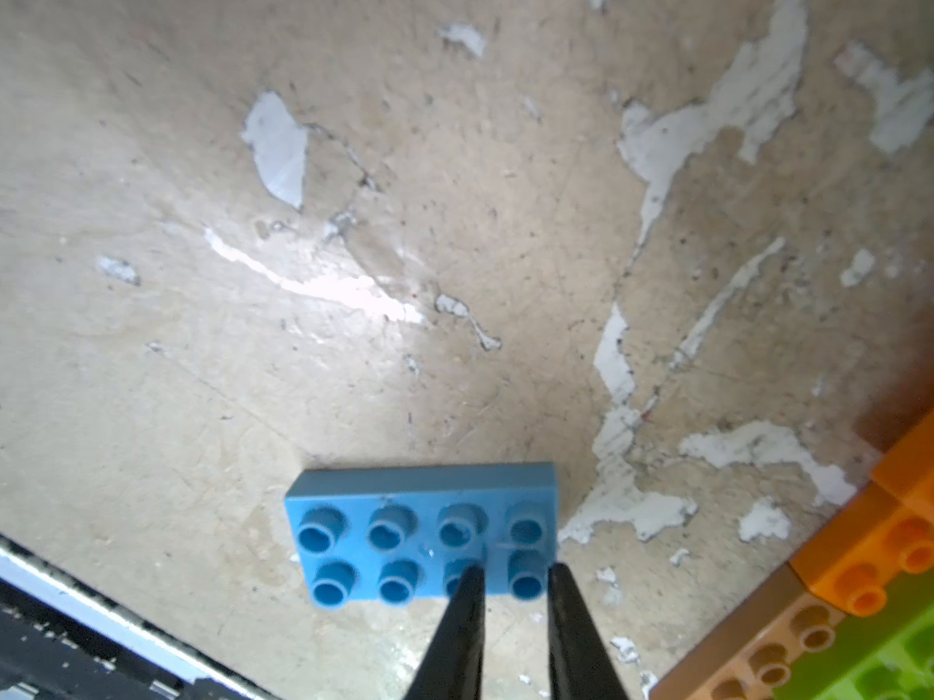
- Express, in the camera's frame, the shift needed to bring the orange brick at 877,541 to the location of the lime-green studded brick at 917,653: left/right, up/down, forward/back. Measure in cm.
= right: 0.9, then down: 2.5, then back: 0.1
- Left or right: which lateral move takes the gripper toward the blue lego brick at 393,531?
= left
- Relative to the photo, should the blue lego brick at 393,531 be pushed down or up so it arrives at the lime-green studded brick at 917,653?
= down
